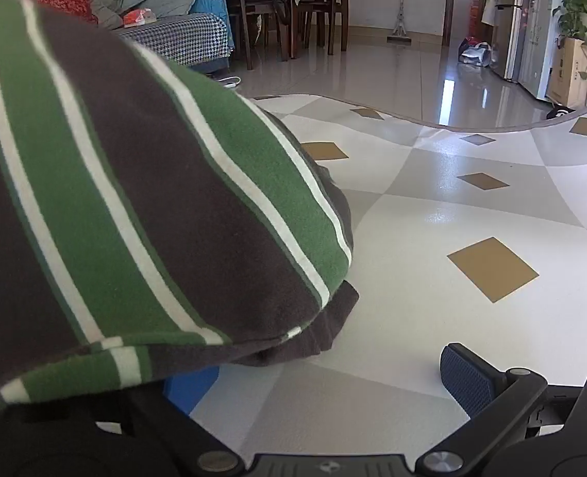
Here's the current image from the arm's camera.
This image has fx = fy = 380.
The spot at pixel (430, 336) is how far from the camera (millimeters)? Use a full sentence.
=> The estimated depth of the spot at pixel (430, 336) from the camera is 163 millimeters.
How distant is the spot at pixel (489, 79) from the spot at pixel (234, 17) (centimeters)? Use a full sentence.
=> The spot at pixel (489, 79) lies at a distance from the spot at pixel (234, 17) of about 179.4 centimeters.
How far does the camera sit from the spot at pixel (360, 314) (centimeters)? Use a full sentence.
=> The depth of the spot at pixel (360, 314) is 17.8 centimeters.
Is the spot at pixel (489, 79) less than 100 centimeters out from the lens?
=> No.
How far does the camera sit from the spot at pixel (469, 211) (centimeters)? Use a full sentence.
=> The distance between the lens and the spot at pixel (469, 211) is 26.0 centimeters.
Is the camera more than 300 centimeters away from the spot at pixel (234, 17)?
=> No.
